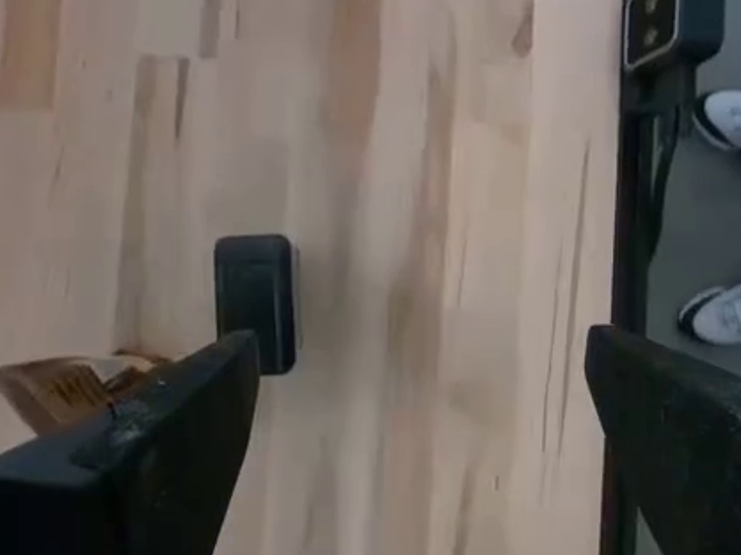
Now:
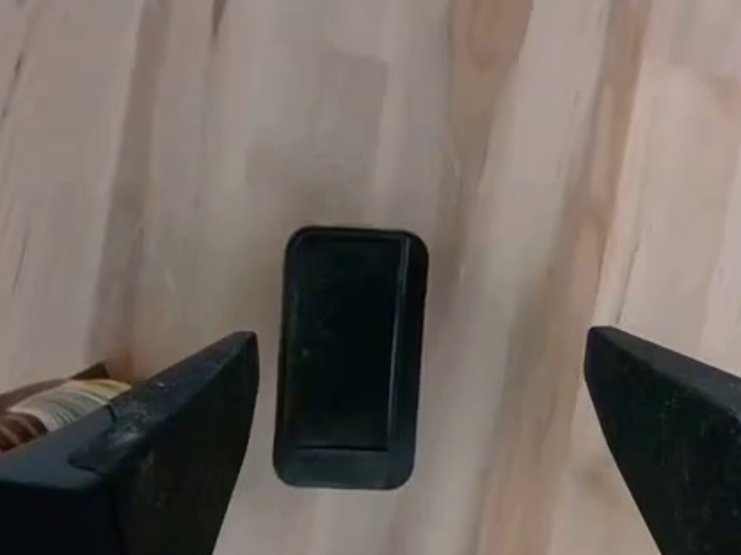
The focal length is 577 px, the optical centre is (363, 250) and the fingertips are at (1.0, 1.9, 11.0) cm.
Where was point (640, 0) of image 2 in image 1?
[447, 83]
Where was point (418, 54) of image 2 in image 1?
[306, 134]
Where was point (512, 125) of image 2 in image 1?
[373, 173]
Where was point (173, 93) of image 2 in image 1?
[154, 176]
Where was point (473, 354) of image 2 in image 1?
[365, 322]
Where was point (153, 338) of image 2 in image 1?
[154, 331]
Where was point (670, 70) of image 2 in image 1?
[473, 126]
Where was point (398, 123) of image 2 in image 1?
[299, 180]
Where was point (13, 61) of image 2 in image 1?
[53, 169]
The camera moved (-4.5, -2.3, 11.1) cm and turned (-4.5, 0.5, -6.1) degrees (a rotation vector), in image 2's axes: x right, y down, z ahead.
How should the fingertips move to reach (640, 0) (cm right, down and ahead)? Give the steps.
Match in image 1: (447, 83)
Lens distortion: small
Without the rotation = (447, 83) rotated by (4.5, -0.5, 6.1) degrees = (464, 43)
Disparity in x = 464 − 640 = -176 px
Pixels from centre = 464 − 363 = 101 px
Depth = (focal length × move right − pixels from centre × move ahead) ÷ disparity = (577 × (-4.5) − 101 × 11.1) ÷ (-176) = (-2596.5 − 1121.1) ÷ (-176) = -3717.6 ÷ (-176) = 21.1 cm
Right of the camera ≈ 10.3 cm
Down from the camera ≈ -9.2 cm
From the fingertips = (right, down, depth) − fingertips = (10.3, -9.2, 21.1) − (1.0, 1.9, 11.0) = (9.3, -11.1, 10.1) cm
Would closing now pinch that exact spot? no
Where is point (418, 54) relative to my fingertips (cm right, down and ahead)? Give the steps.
Match in image 1: (306, 134)
Lens distortion: small
Without the rotation = (306, 134) rotated by (4.5, -0.5, 6.1) degrees = (315, 80)
Disparity in x = 315 − 418 = -103 px
Pixels from centre = 315 − 363 = -48 px
Depth = (focal length × move right − pixels from centre × move ahead) ÷ disparity = (577 × (-4.5) − (-48) × 11.1) ÷ (-103) = (-2596.5 − (-532.8)) ÷ (-103) = -2063.7 ÷ (-103) = 20.0 cm
Right of the camera = (x − centre x) × depth ÷ focal length = (418 − 363) × 20.0 ÷ 577 = 1.9 cm
Down from the camera = (y − centre y) × depth ÷ focal length = (54 − 250) × 20.0 ÷ 577 = -6.8 cm
From the fingertips = (right, down, depth) − fingertips = (1.9, -6.8, 20.0) − (1.0, 1.9, 11.0) = (0.9, -8.7, 9.0) cm
Would closing now pinch that exact spot? no
